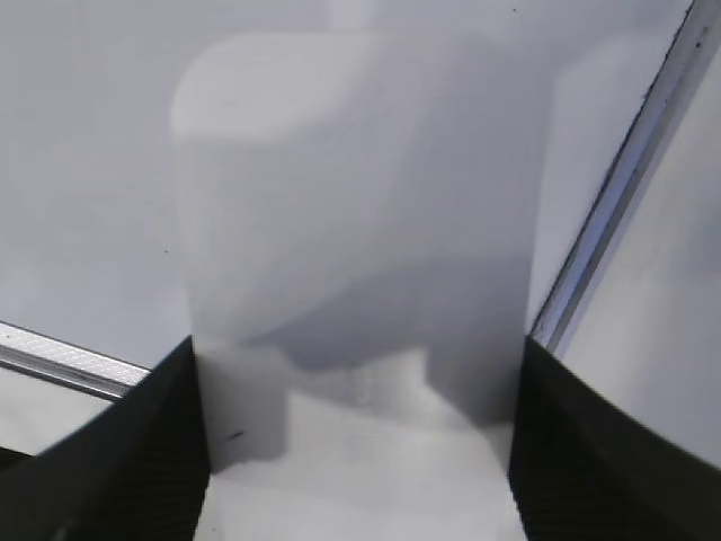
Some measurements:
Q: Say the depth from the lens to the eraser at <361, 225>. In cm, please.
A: Around 10.9 centimetres.
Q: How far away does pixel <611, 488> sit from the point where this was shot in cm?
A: Around 6.7 centimetres.
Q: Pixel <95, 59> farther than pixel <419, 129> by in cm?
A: Around 11.3 centimetres.
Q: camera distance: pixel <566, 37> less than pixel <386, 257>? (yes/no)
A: No.
